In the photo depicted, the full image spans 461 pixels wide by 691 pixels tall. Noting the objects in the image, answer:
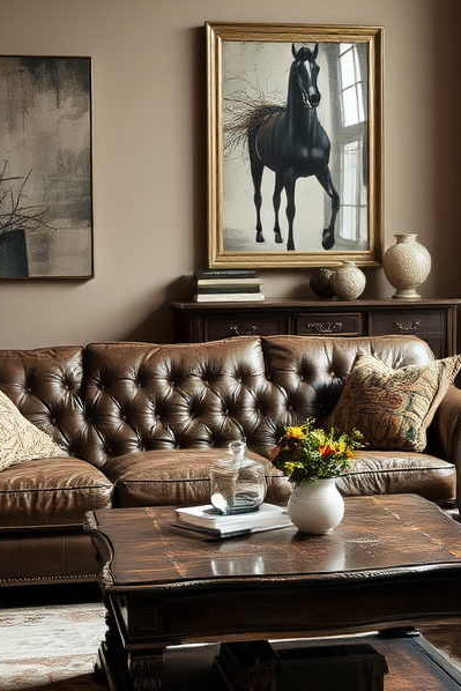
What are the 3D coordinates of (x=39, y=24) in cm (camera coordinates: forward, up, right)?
(572, 149, -88)

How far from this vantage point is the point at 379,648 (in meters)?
3.62

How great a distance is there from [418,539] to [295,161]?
3.00 m

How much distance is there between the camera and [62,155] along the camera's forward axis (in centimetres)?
573

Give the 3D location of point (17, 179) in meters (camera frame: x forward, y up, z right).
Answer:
(5.72, 0.77, -0.98)

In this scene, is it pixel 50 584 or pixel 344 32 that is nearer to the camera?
pixel 50 584

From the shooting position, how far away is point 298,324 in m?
5.72

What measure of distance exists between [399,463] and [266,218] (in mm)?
1631

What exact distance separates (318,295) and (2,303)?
4.87 feet

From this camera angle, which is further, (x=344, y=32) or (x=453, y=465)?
(x=344, y=32)

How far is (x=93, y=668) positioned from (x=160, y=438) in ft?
5.19

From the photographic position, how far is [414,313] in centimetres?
578

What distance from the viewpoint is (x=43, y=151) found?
5.72 m

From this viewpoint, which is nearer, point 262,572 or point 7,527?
point 262,572

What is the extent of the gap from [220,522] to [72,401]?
6.76 ft

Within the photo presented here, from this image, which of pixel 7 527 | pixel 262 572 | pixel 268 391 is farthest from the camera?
pixel 268 391

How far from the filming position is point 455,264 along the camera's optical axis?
6168mm

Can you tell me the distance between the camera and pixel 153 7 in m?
5.79

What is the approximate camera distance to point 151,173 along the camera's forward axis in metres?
5.84

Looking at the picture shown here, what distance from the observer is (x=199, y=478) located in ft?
15.3

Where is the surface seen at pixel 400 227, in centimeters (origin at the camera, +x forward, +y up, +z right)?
(607, 59, 85)

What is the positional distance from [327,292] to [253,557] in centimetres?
283

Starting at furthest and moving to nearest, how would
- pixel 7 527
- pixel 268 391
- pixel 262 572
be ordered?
pixel 268 391 → pixel 7 527 → pixel 262 572
